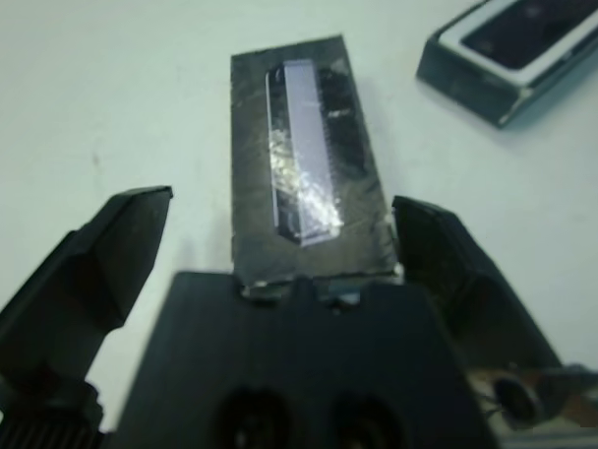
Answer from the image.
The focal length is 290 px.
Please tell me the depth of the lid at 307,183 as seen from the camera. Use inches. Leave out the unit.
3.9
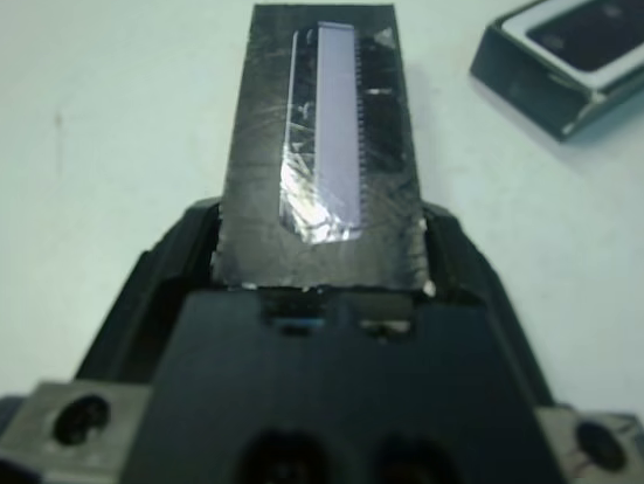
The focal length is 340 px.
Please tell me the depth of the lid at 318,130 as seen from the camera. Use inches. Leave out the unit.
3.9
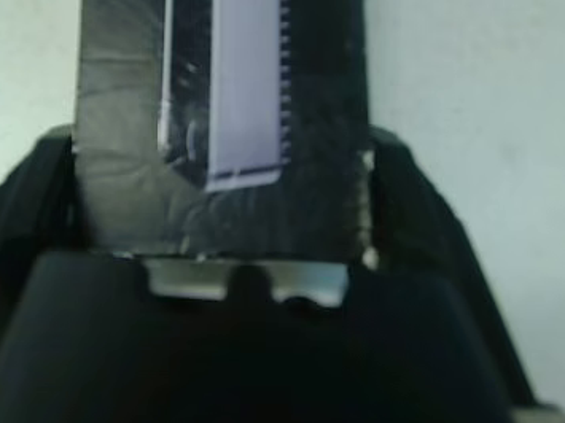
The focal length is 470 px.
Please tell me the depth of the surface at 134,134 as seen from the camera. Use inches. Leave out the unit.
3.4
